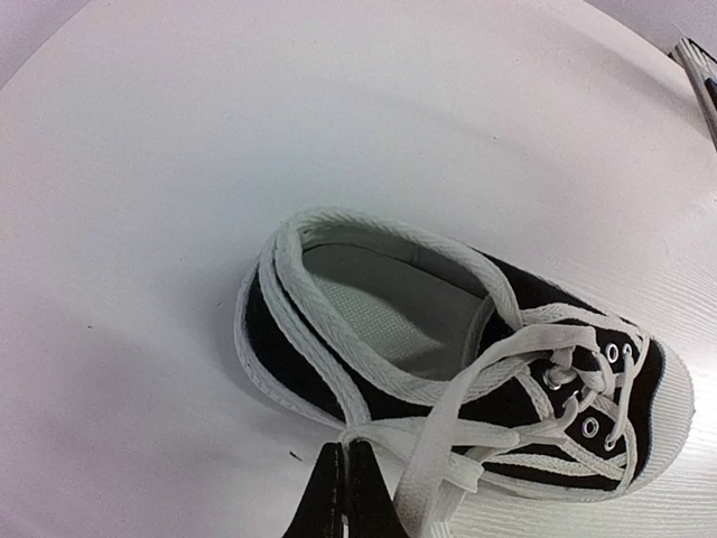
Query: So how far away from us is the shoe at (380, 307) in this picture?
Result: 0.152 metres
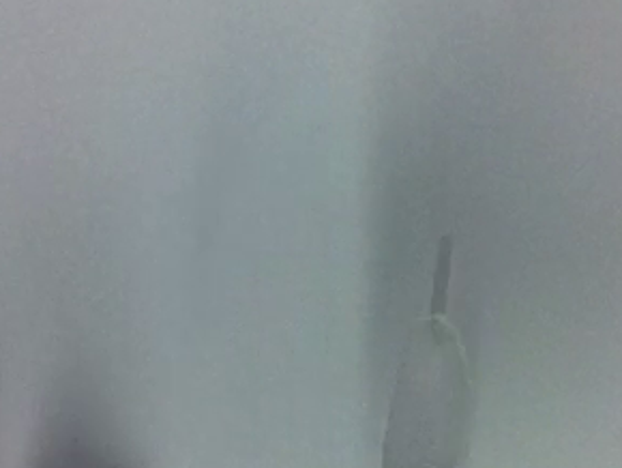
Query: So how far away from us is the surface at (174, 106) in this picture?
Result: 0.249 metres
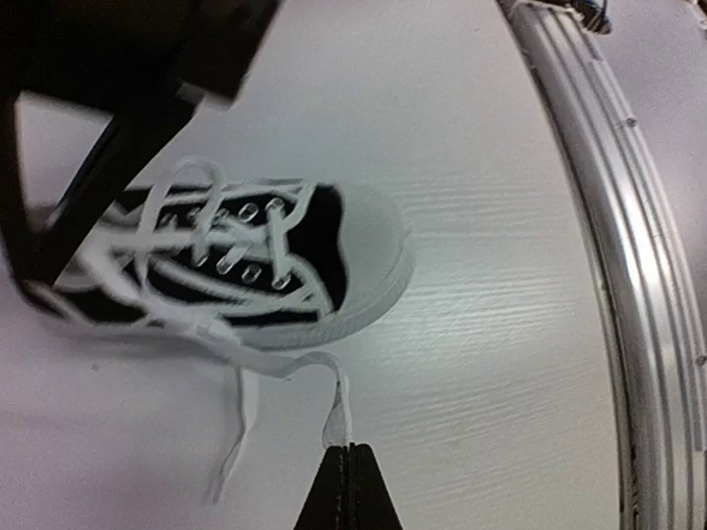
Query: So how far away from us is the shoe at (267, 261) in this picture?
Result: 0.211 metres
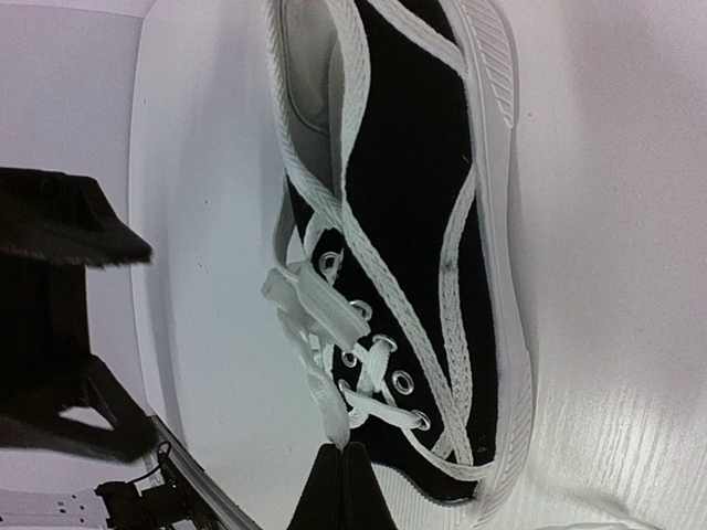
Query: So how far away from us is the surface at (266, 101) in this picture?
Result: 0.247 metres
